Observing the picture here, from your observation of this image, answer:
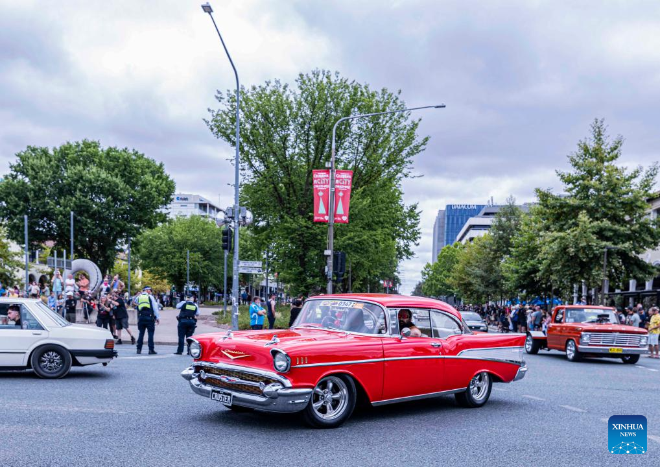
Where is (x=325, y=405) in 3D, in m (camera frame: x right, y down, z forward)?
(-0.06, 2.01, 7.59)

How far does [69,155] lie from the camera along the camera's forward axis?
47.2 metres

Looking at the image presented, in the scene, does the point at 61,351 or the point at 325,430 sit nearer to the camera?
the point at 325,430

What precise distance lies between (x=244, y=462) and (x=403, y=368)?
2861mm

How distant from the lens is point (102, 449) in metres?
6.31

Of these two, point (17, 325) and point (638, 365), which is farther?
point (638, 365)

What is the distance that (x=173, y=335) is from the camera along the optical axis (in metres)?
24.7

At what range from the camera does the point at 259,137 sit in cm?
3158

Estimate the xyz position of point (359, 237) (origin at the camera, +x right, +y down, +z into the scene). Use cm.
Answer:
(144, 21, 3166)

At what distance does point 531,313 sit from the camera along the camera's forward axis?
32.8 m

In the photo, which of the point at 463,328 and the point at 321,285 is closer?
the point at 463,328

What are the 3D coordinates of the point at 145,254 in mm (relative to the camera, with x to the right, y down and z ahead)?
(-20560, 2349, 72375)

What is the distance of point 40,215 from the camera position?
4644 centimetres

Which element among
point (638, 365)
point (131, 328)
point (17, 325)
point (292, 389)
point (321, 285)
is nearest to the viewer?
point (292, 389)

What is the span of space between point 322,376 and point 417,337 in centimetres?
182

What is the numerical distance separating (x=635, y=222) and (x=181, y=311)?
27.1m

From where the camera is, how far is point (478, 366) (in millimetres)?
9289

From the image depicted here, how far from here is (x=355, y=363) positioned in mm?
7633

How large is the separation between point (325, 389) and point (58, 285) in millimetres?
23065

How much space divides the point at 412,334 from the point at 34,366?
6796 millimetres

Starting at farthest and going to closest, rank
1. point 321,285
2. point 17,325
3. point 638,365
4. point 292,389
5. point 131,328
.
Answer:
point 321,285 > point 131,328 > point 638,365 > point 17,325 > point 292,389

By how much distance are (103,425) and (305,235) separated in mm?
24682

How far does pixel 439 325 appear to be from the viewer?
9.15 m
